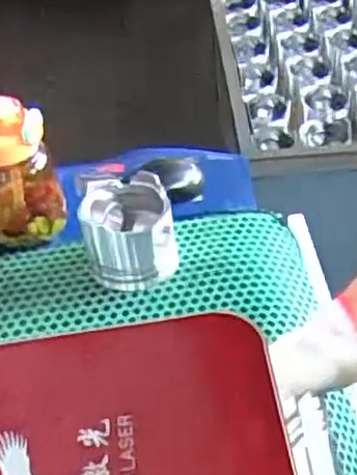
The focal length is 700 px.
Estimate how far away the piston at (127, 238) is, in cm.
73.2
